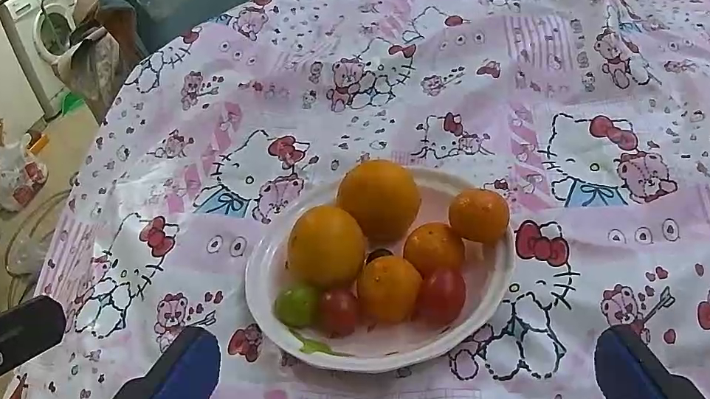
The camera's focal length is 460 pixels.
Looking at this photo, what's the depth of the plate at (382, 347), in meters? 0.288 meters
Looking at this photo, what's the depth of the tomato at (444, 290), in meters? 0.293 meters
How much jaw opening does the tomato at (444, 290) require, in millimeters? 30 millimeters
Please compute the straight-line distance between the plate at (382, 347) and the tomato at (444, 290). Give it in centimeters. 5.5 centimeters
